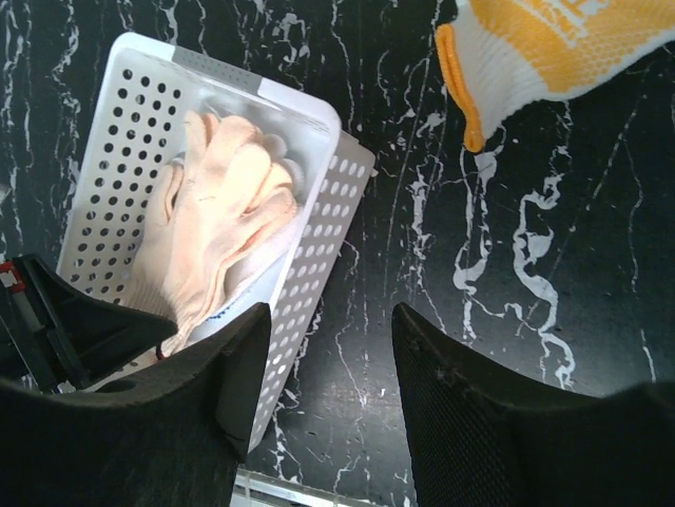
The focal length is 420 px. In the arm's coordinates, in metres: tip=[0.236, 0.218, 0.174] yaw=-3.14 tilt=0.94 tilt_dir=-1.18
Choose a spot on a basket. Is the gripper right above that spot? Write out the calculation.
Basket: pixel (155, 79)
Going straight down, the gripper lands at: (439, 282)
Error right in the image ≈ -0.221 m
Error up in the image ≈ 0.161 m
Image right, in the arm's axes = (cos(yaw), sin(yaw)) = (cos(-3.14), sin(-3.14)) = (-1.000, -0.002)
Image up, in the arm's axes = (-sin(yaw), cos(yaw)) = (0.002, -1.000)
Move = error right × image right + error up × image up = -0.221 × (-1.000, -0.002) + 0.161 × (0.002, -1.000) = (0.221, -0.161) m
Target = tip + move = (0.236, 0.218) + (0.221, -0.161) = (0.457, 0.057) m
Distance to move = √(0.221² + (-0.161)²) = 0.273 m
Lined up (within 0.02 m)? 0.273 ≥ 0.02, so no
